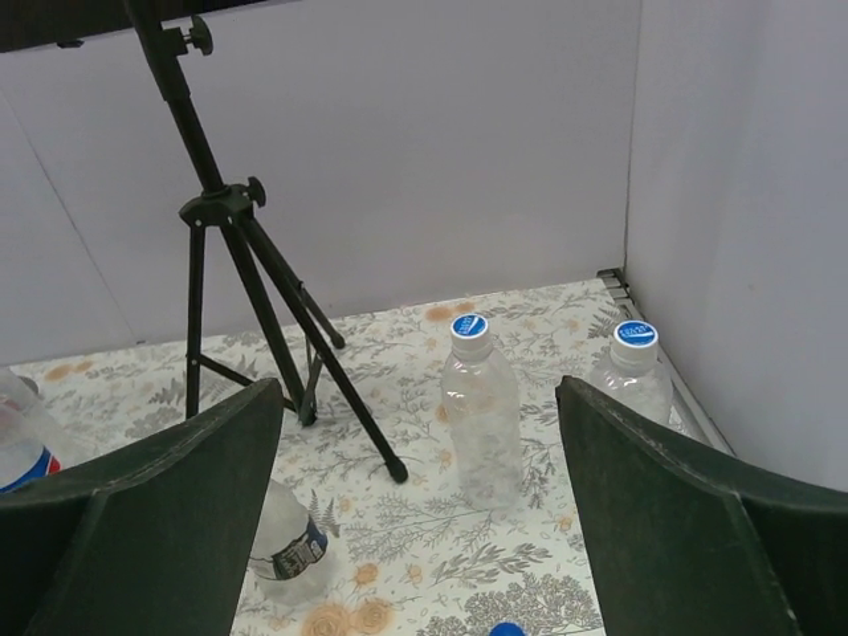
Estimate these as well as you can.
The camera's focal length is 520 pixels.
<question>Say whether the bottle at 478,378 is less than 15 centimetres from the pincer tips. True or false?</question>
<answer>false</answer>
